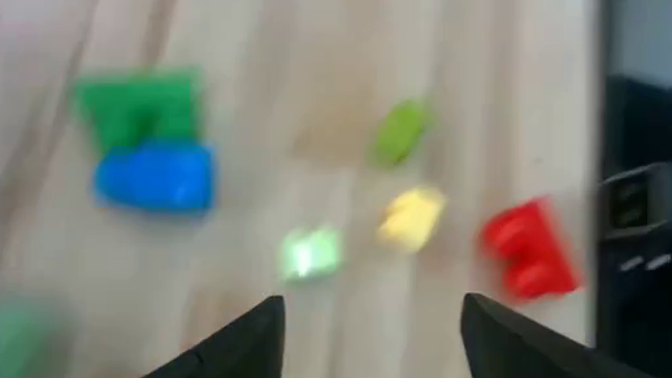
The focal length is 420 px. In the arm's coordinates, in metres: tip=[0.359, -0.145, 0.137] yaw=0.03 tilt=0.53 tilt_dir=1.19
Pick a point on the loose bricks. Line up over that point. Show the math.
Loose bricks: at (311, 255)
Where the gripper would land: (300, 302)
Offset right in the image ≈ 0.002 m
Offset up in the image ≈ 0.026 m
Image right, in the arm's axes = (cos(yaw), sin(yaw)) = (cos(0.03), sin(0.03)) = (1.000, 0.030)
Image up, in the arm's axes = (-sin(yaw), cos(yaw)) = (-0.030, 1.000)
Move = offset right × image right + offset up × image up = 0.002 × (1.000, 0.030) + 0.026 × (-0.030, 1.000) = (0.001, 0.026) m
New position = tip + move = (0.359, -0.145) + (0.001, 0.026) = (0.360, -0.119) m
Length of the move = √(0.001² + 0.026²) = 0.026 m
Lined up already (within 0.02 m)? 0.026 ≥ 0.02, so no
